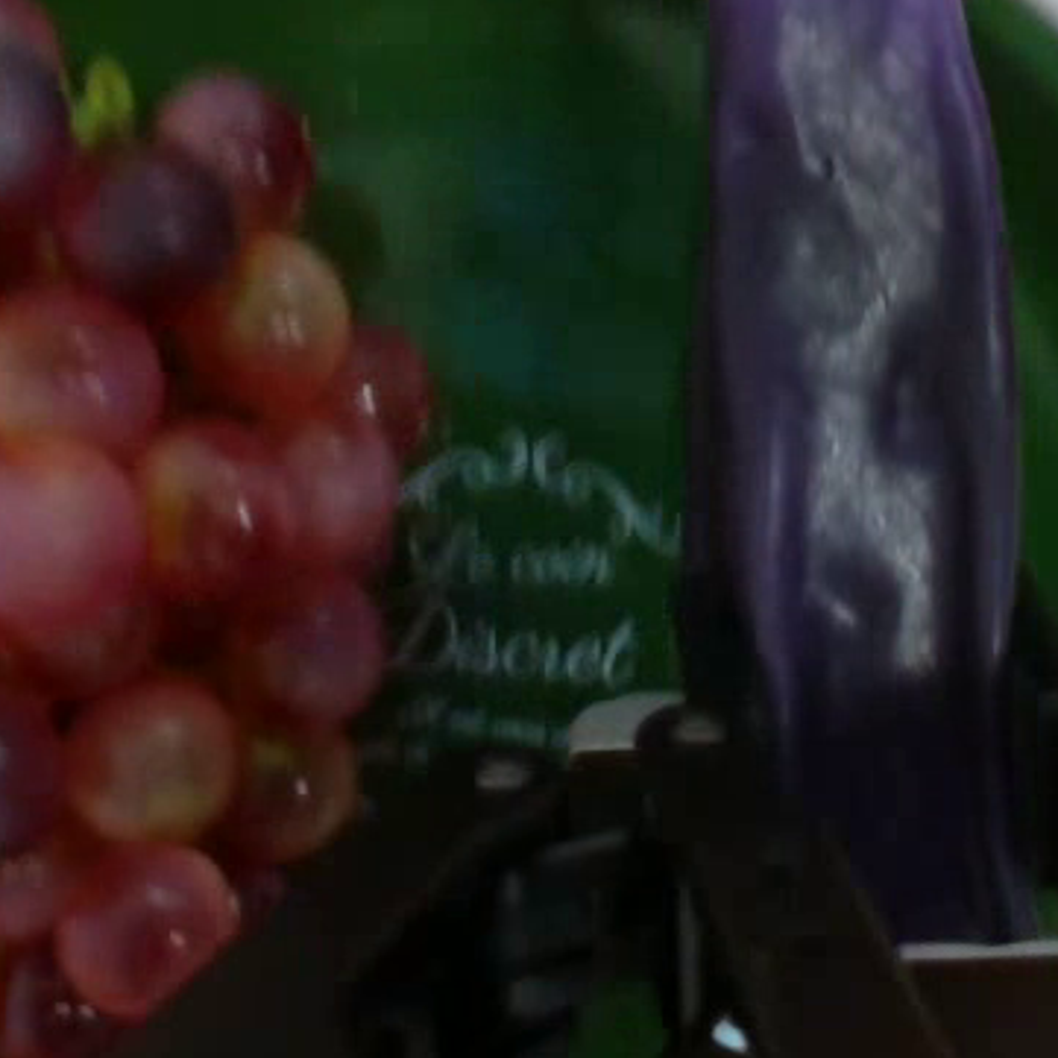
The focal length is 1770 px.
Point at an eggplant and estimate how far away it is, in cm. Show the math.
Pixel: (851, 394)
Edges: (691, 356), (1011, 346)
Span in pixels = √((1011 - 691)² + (356 - 346)²) = 320 px
Physical span ≈ 3.2 cm
Distance from the camera = focal length × physical span / span in pixels = 1770 × 3.2 / 320 = 17.7 cm
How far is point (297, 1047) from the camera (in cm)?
11.0
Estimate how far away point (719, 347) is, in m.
0.178
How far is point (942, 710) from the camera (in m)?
0.170
